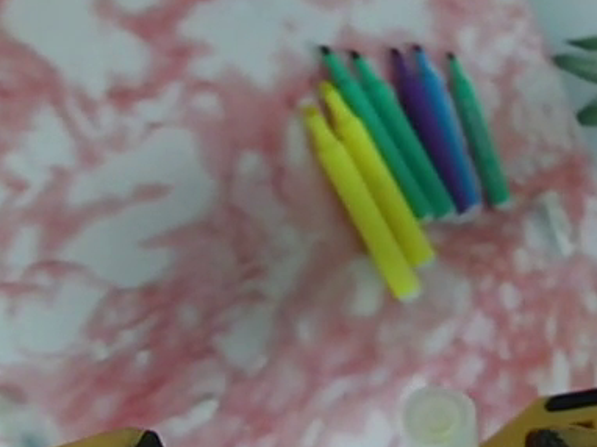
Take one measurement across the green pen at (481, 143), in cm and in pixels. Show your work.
Physical size ≈ 11.8 cm
Edge pixels: (450, 55), (502, 204)
Size in the image = √((502 − 450)² + (204 − 55)²) = 158 px
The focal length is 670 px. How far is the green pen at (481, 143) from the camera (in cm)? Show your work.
Distance = focal length × physical size ÷ size in the image = 670 × 11.8 ÷ 158 = 50.0 cm
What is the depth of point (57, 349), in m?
0.22
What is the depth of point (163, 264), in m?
0.27
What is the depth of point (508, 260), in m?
0.48
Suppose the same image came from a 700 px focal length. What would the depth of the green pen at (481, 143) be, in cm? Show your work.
Distance = focal length × physical size ÷ size in the image = 700 × 11.8 ÷ 158 = 52.3 cm
